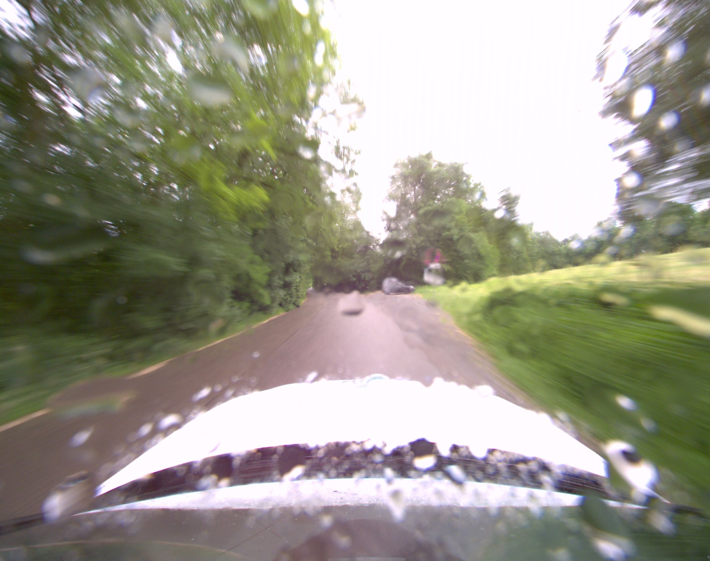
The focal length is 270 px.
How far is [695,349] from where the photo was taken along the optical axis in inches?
133

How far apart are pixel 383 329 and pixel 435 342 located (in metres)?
2.01

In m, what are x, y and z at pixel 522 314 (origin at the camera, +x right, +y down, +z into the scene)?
(3.89, 0.84, 6.36)

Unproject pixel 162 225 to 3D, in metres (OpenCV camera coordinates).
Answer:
(-3.93, -1.04, 5.30)

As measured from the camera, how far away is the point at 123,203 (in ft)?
18.5

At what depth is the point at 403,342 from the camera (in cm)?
642

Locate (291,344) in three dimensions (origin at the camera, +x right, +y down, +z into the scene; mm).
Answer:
(-1797, 1701, 6954)

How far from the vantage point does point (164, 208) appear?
666 centimetres

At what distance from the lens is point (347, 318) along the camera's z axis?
11.3m

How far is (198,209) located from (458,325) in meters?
8.12

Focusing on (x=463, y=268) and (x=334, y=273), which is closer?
(x=463, y=268)

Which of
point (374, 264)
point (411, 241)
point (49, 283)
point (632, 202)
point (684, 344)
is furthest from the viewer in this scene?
point (374, 264)

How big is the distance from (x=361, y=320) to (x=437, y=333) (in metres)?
3.62

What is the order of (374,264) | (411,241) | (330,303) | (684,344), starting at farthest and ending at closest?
(374,264) > (411,241) > (330,303) > (684,344)

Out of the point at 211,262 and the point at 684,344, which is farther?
the point at 211,262

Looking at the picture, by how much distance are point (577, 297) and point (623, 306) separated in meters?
1.36

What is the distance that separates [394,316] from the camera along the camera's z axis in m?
11.3

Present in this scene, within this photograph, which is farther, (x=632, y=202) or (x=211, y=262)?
(x=632, y=202)

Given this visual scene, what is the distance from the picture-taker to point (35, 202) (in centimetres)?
413

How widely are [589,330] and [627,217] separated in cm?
510

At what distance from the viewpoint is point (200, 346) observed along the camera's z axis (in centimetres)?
738

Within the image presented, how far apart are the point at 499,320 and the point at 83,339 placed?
31.9ft

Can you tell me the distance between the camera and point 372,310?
14.1 metres
